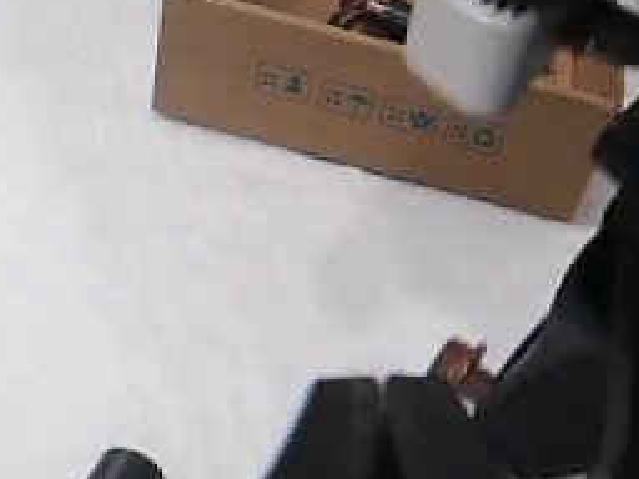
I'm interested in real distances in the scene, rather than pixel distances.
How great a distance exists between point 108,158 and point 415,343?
11.6cm

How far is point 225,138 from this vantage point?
16.22 inches

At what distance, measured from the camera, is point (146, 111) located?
1.364 feet

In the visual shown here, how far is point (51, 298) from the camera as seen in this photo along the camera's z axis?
0.35 m

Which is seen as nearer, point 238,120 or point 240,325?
point 240,325

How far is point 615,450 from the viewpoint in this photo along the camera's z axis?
8.09 inches

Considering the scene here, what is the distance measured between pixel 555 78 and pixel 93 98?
0.17 metres

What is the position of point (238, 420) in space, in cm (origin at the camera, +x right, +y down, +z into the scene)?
(-2.1, 4.7, 32.9)

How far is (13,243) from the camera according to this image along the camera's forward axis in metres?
0.36

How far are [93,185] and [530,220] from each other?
142 millimetres

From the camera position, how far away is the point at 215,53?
15.45 inches

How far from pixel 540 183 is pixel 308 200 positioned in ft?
0.25

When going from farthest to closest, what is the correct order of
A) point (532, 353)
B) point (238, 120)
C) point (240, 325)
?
point (238, 120), point (240, 325), point (532, 353)

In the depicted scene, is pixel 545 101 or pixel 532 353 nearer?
pixel 532 353

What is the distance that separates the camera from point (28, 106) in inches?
16.05

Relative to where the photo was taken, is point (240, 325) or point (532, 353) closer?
point (532, 353)

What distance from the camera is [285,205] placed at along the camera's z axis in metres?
0.39

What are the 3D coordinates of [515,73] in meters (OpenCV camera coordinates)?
(0.034, -0.029, 0.212)

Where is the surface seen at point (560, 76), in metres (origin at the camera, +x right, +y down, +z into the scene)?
(0.092, -0.062, 0.465)

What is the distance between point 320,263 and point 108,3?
0.486ft

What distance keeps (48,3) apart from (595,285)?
28.4 cm

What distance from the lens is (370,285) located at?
0.37 m

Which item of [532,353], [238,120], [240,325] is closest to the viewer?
[532,353]
